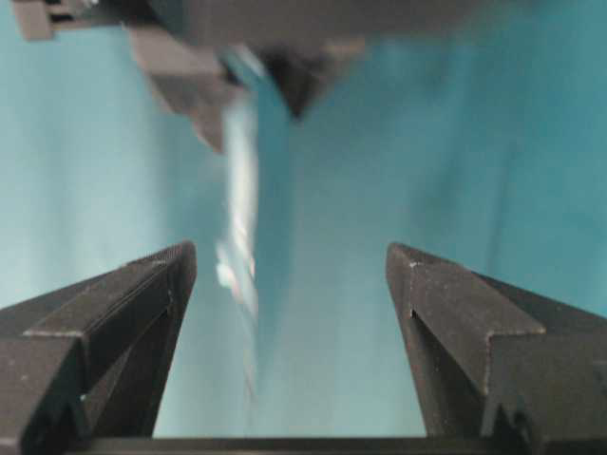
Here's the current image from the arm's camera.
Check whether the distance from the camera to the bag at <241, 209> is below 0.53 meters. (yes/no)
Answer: Yes
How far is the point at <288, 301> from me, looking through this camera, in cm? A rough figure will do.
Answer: Around 37 centimeters
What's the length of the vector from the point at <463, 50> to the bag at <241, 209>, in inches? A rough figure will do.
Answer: Around 6 inches
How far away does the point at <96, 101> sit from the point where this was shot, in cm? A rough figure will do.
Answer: Around 30 centimeters
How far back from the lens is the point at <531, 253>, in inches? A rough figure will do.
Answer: Around 15 inches
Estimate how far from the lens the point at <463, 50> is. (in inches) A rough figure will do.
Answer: Around 13 inches
